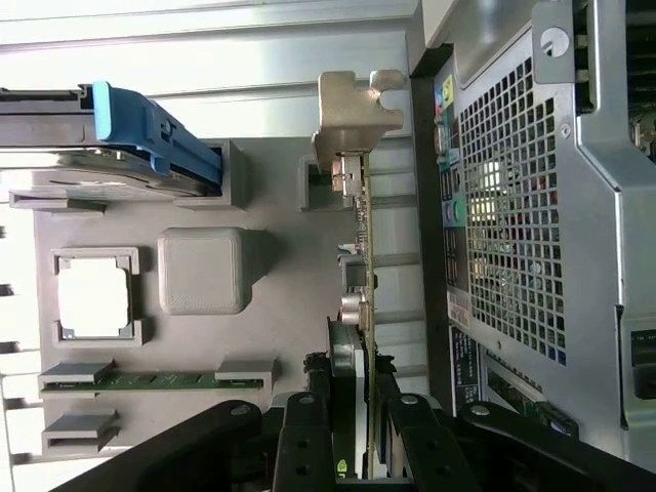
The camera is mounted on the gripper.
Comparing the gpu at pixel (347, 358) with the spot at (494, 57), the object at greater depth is the spot at (494, 57).
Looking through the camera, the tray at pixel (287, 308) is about 27.4 cm away.
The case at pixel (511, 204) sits 16.9 cm from the camera.
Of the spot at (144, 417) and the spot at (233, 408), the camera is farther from the spot at (144, 417).
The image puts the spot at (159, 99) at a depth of 27.2 cm.
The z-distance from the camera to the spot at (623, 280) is 11.0 cm.
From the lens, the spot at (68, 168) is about 12.8 cm away.
